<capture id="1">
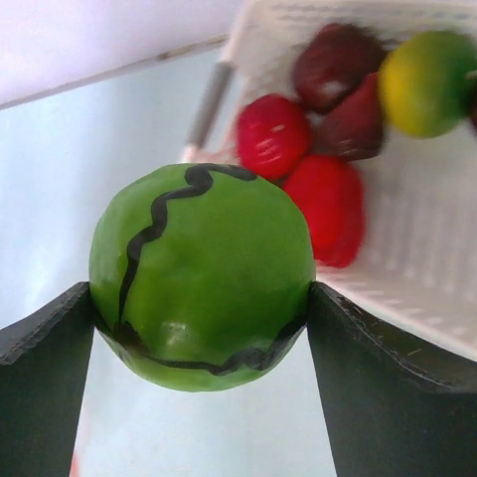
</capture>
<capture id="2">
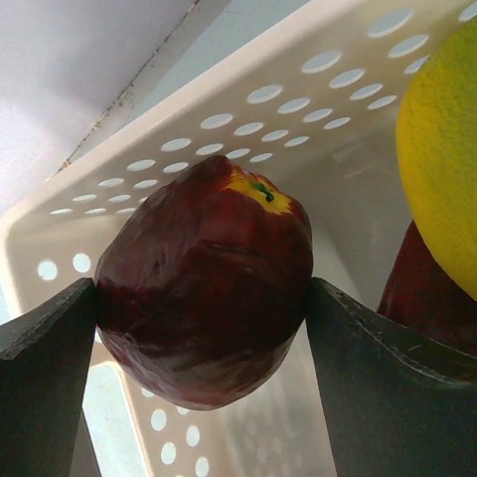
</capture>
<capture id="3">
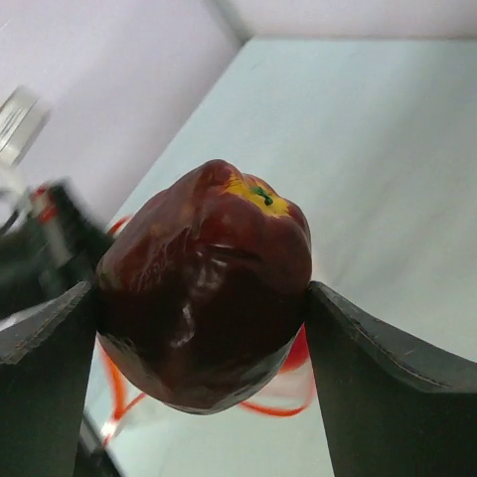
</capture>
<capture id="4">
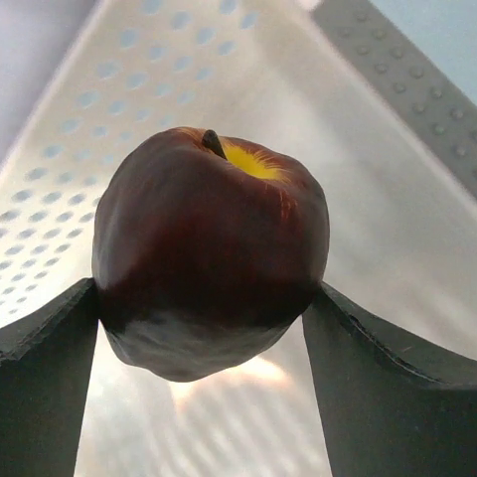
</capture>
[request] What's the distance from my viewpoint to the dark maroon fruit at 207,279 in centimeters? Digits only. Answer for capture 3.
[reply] 11.2
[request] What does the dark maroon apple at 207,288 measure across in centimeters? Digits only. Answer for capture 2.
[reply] 6.1
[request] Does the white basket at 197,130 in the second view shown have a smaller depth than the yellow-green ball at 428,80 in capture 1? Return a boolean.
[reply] True
